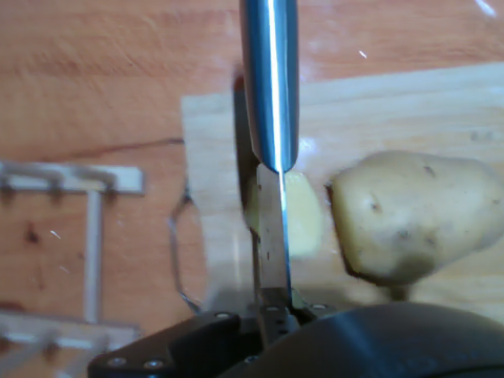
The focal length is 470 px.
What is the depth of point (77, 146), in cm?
39.6
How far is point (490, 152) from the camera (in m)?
0.344
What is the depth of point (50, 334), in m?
0.368
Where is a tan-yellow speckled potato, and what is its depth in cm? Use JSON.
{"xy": [423, 205], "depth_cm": 29.1}
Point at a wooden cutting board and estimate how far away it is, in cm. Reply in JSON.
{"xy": [441, 111], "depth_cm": 34.9}
